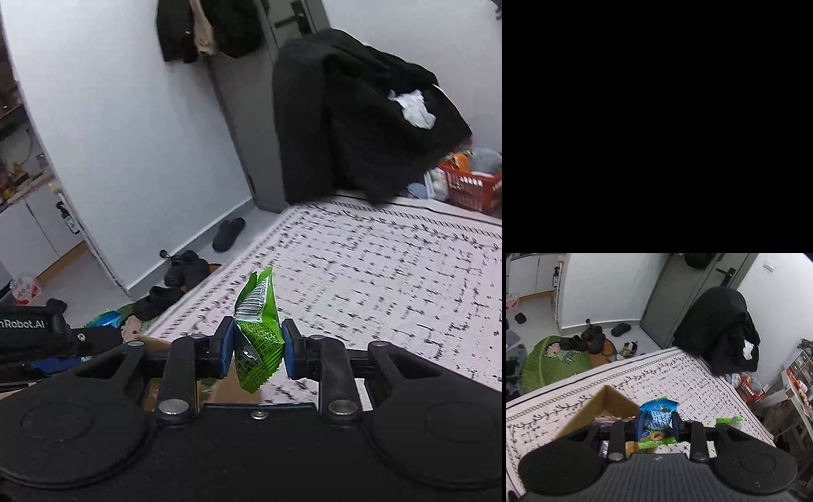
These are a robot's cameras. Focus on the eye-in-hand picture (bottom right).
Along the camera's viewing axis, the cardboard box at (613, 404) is 30.6 centimeters out.
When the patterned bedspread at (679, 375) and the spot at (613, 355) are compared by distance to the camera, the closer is the patterned bedspread at (679, 375).
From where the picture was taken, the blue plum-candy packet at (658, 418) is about 13.5 centimeters away.
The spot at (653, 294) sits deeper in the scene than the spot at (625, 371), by 89.1 centimeters.
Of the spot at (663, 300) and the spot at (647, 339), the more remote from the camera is the spot at (647, 339).
